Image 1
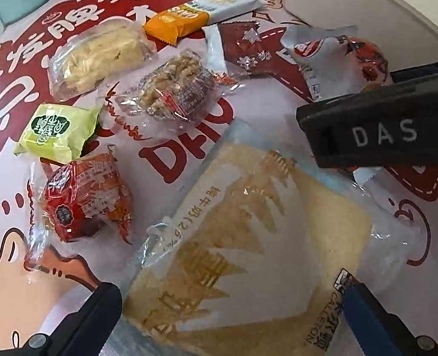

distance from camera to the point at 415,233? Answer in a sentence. I'd estimate 0.137 m.
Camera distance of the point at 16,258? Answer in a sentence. It's 0.126 m away.
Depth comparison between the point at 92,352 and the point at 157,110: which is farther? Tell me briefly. The point at 157,110, by depth.
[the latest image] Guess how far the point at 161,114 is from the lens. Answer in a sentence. It's about 0.153 m away.
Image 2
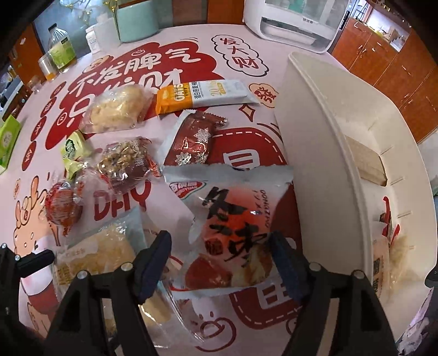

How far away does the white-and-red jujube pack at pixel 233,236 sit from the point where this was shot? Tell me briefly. 0.085 m, roughly.
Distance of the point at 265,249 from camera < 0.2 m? yep
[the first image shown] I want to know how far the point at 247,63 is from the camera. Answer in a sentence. I'd say 0.186 m.
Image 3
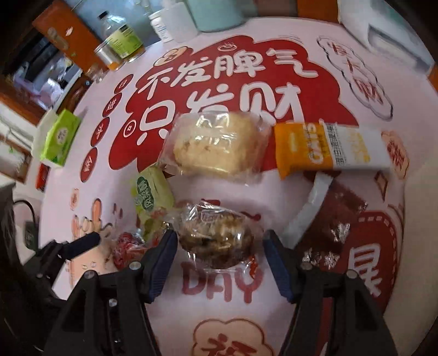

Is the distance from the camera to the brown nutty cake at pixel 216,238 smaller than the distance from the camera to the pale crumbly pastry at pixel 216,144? yep
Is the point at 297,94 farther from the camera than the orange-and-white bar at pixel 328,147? yep
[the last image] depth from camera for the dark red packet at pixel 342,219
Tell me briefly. 0.095 m or so.
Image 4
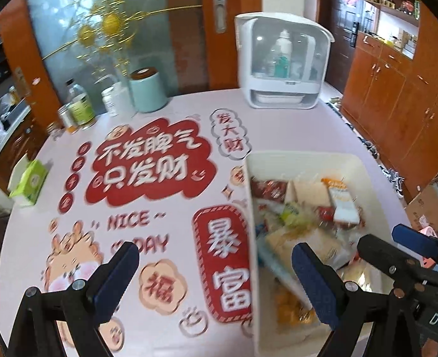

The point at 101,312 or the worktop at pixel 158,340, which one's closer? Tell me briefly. Should be the point at 101,312.
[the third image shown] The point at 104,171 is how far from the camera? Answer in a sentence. It's roughly 0.201 m from the lens.
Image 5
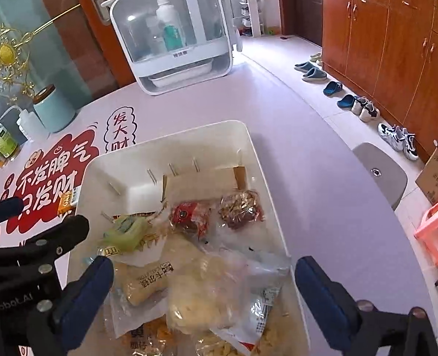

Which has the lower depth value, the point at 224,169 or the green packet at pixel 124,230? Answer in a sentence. The green packet at pixel 124,230 is closer.
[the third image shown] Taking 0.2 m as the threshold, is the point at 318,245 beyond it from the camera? nope
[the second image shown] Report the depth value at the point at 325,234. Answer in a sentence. It's roughly 0.101 m from the lens.
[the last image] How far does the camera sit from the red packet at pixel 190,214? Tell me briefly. Looks like 0.266 m.
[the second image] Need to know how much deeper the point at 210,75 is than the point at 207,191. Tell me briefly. Approximately 0.123 m.
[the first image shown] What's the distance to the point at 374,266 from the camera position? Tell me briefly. 0.128 m from the camera.
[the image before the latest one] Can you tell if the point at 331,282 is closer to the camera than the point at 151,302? yep
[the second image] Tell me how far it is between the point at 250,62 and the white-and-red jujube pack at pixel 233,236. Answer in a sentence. I'd say 0.300 m.
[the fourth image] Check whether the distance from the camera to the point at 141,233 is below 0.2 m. nope
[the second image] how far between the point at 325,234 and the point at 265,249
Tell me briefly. Somewhere around 0.051 m.
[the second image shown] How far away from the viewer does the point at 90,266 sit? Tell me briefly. Looks like 0.094 m.
